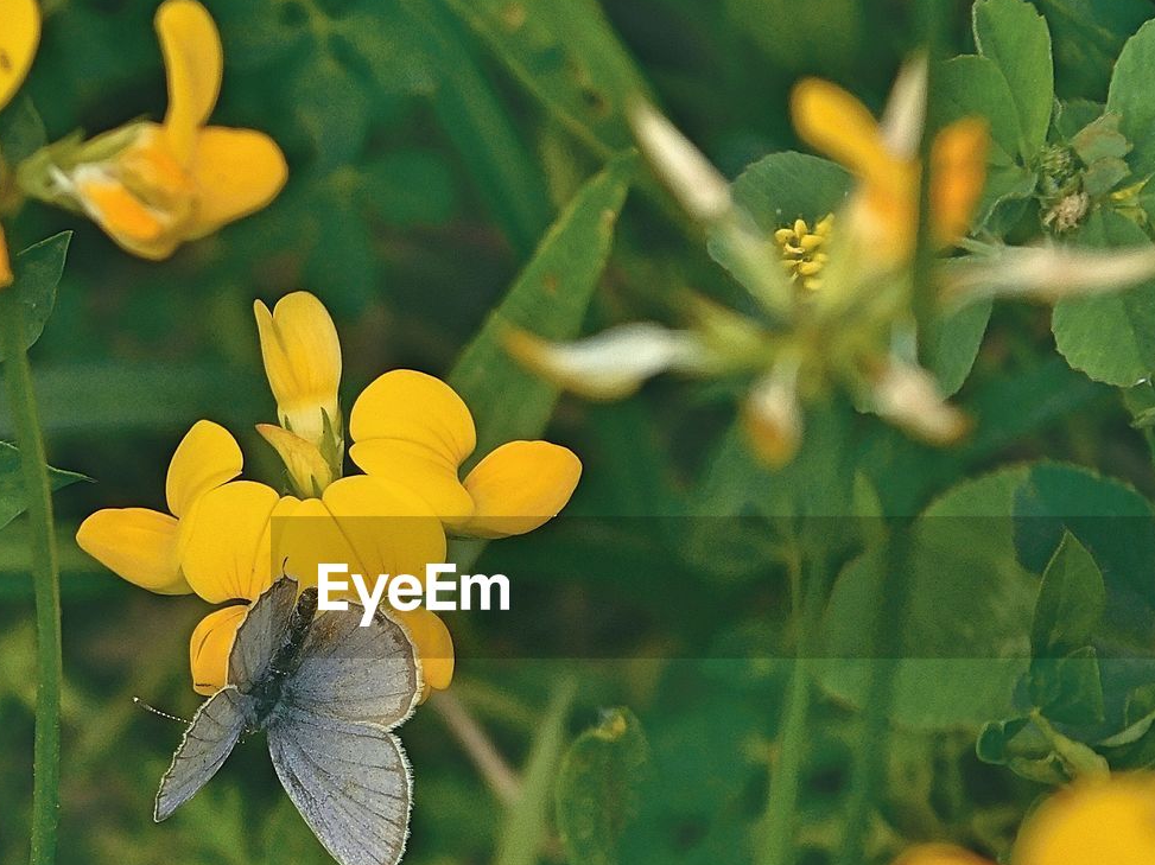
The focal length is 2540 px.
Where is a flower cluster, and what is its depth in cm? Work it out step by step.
Position in the image: (323, 498)
Opposite edges: (86, 548), (564, 449)
Span in the image = sqrt((564 - 86)^2 + (548 - 449)^2) = 488 px
Actual span ≈ 2.8 cm
Distance from the camera = focal length * actual span / span in the image = 2540 * 2.8 / 488 = 14.6 cm
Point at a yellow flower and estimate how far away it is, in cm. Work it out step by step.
Position in the image: (176, 152)
Opposite edges: (139, 255), (217, 31)
Span in the image = sqrt((217 - 139)^2 + (255 - 31)^2) = 237 px
Actual span ≈ 1.2 cm
Distance from the camera = focal length * actual span / span in the image = 2540 * 1.2 / 237 = 12.9 cm
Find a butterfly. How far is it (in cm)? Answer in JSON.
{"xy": [317, 723], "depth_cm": 14.1}
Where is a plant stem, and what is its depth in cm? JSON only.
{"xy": [42, 722], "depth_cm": 13.7}
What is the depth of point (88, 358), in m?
0.182
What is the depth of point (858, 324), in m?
0.104
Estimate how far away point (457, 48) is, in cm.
17.2
